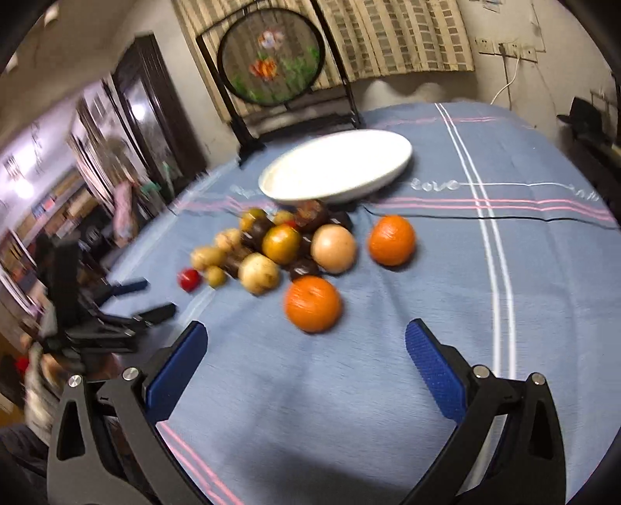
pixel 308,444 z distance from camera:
12.2 cm
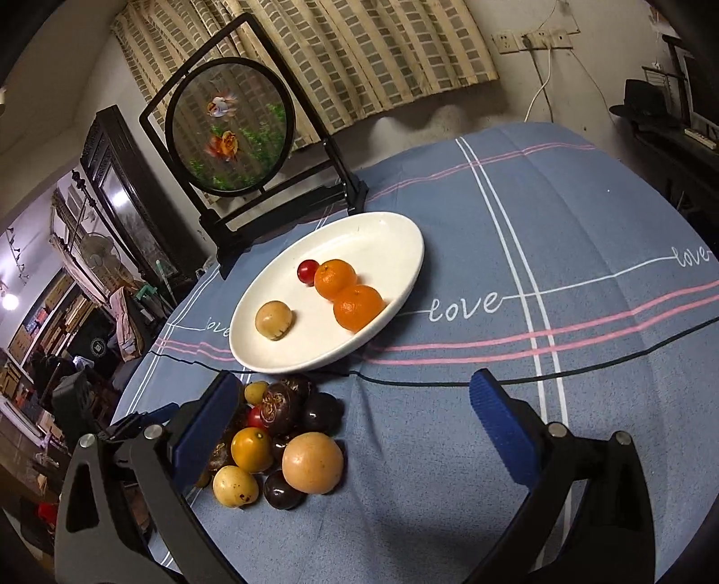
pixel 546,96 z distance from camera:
63.7 cm
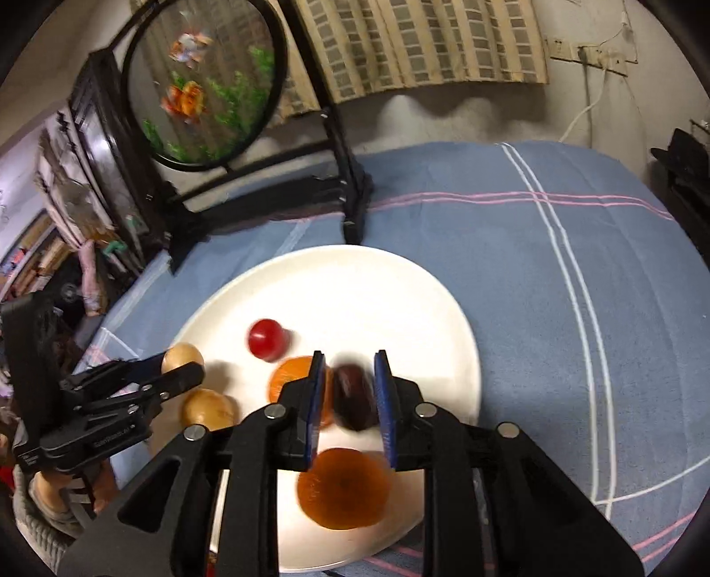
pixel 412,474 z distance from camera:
11.7 cm
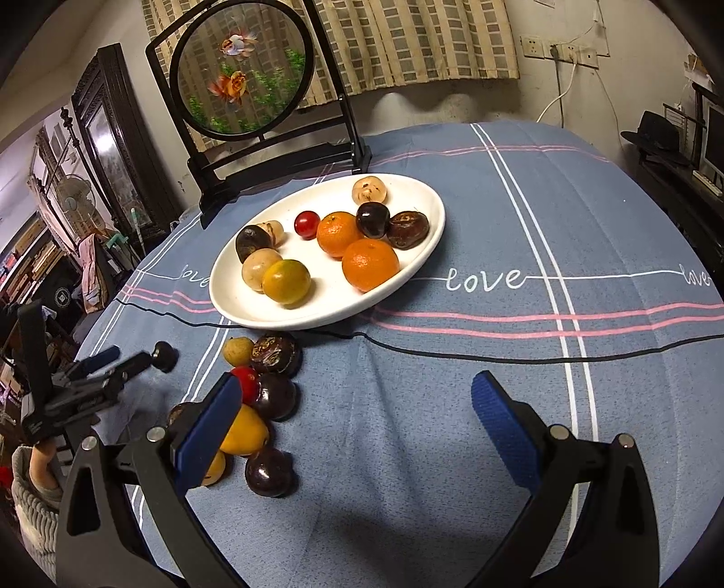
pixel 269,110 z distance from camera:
40.1 cm
